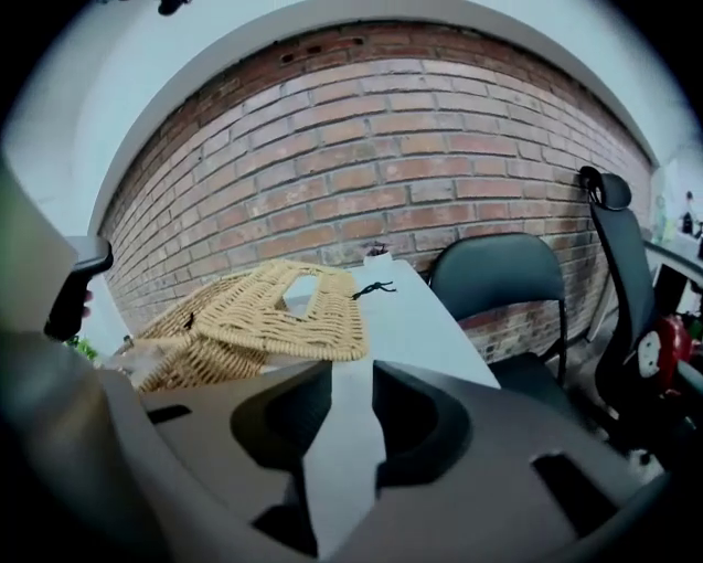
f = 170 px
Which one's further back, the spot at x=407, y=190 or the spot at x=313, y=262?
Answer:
The spot at x=313, y=262.
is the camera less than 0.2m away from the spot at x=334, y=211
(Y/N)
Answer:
N.
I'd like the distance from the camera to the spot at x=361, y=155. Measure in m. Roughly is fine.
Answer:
Roughly 0.32m.
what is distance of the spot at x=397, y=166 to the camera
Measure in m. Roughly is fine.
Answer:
Roughly 0.33m.
